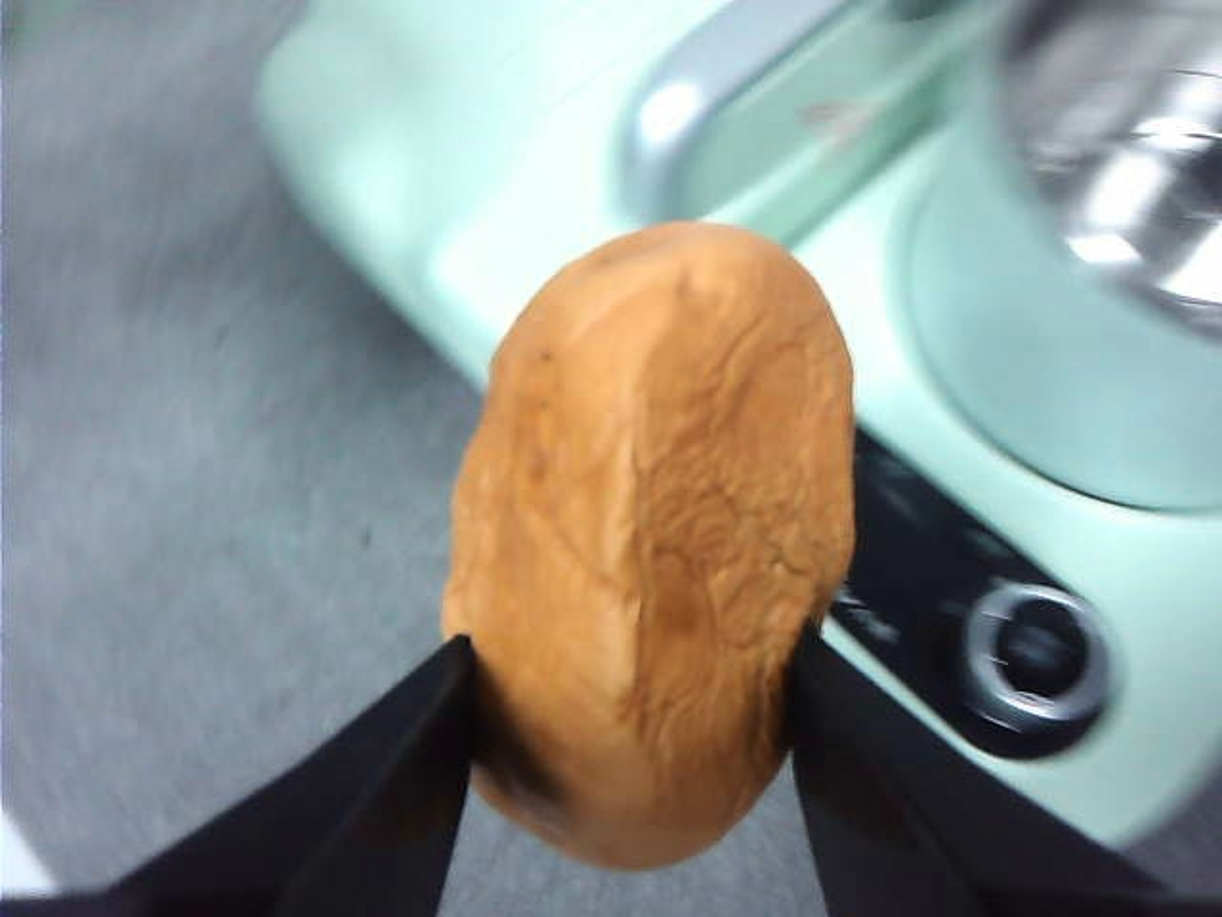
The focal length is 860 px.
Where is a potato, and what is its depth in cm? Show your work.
Position in the image: (655, 486)
Endpoints: (555, 845), (740, 230)
Size in pixels = sqrt((740 - 555)**2 + (845 - 230)**2) = 642 px
True size ~ 8.0 cm
Depth = focal length * true size / size in pixels = 860 * 8.0 / 642 = 10.7 cm
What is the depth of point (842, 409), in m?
0.114
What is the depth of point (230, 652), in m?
0.304
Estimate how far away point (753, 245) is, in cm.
10.9
